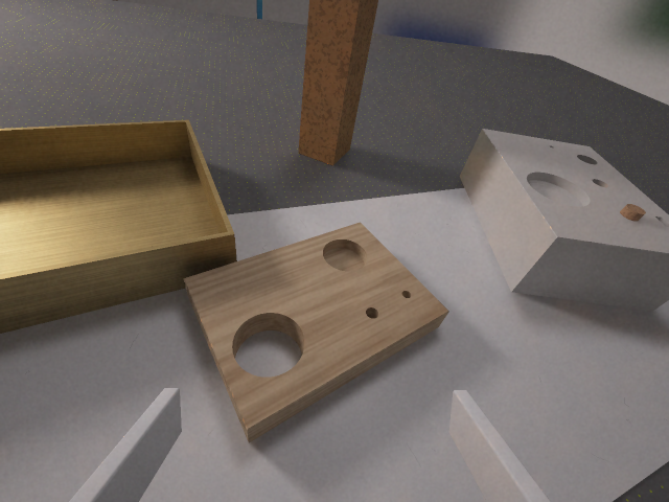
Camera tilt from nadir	46°
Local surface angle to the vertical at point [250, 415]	90°
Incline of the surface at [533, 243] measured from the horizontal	90°
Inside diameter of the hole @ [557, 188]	52 mm
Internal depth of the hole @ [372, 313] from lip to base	8 mm
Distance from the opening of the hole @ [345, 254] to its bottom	10 mm
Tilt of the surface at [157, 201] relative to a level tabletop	0°
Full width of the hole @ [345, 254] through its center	33 mm
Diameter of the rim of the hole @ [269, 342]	39 mm
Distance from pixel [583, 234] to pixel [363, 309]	168 mm
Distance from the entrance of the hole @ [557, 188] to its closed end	8 mm
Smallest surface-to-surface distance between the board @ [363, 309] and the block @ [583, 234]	82 mm
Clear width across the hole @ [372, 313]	8 mm
